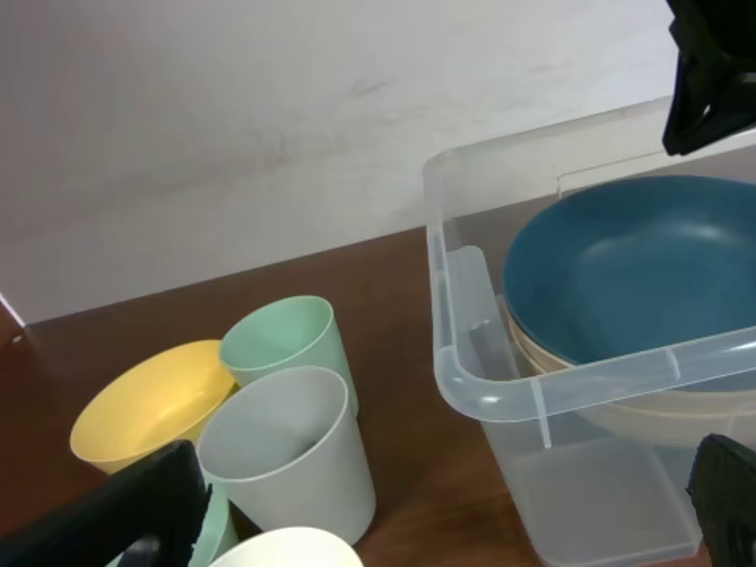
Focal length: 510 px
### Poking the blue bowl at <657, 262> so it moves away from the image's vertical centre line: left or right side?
Left.

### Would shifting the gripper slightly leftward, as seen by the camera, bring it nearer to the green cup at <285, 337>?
Yes.

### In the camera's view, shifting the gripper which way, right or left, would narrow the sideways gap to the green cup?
Left.

